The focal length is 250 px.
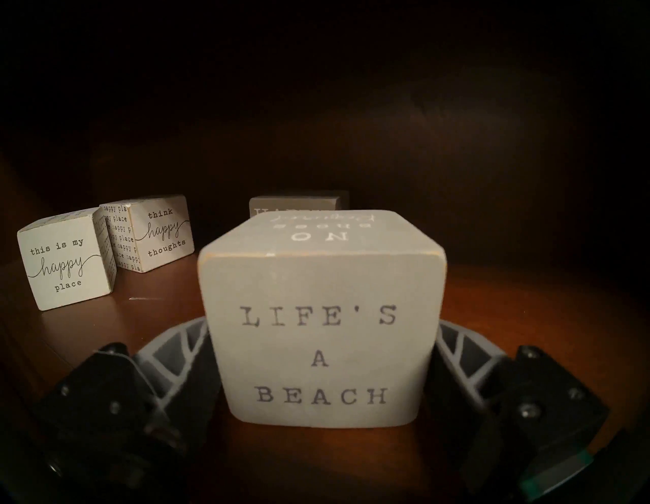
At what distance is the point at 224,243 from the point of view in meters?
0.078

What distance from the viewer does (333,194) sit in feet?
0.710

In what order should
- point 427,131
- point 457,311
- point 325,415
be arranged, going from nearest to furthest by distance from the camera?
1. point 325,415
2. point 457,311
3. point 427,131

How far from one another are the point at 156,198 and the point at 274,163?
152 millimetres

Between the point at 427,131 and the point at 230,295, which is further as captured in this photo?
the point at 427,131

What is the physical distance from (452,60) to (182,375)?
347mm

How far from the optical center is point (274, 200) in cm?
19.8

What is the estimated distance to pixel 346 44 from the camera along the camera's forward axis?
0.859 feet

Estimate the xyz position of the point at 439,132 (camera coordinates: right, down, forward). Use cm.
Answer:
(13.3, -12.9, 26.4)

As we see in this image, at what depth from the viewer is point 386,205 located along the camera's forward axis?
0.305 meters

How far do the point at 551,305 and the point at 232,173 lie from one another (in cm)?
39.2

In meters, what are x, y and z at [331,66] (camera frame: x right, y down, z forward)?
(0.013, -0.216, 0.275)

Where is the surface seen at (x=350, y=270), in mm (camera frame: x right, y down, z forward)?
(8, 7, 71)

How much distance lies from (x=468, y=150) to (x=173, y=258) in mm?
366

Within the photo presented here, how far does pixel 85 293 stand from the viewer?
188 mm

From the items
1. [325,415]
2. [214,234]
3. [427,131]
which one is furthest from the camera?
[214,234]

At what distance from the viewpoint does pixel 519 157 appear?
0.799 ft

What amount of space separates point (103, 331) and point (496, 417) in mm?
218

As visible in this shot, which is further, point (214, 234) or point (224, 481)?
point (214, 234)

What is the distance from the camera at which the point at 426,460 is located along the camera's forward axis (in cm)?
7.3

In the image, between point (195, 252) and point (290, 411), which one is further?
point (195, 252)

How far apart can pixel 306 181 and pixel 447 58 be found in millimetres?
218

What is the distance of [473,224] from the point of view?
280 mm
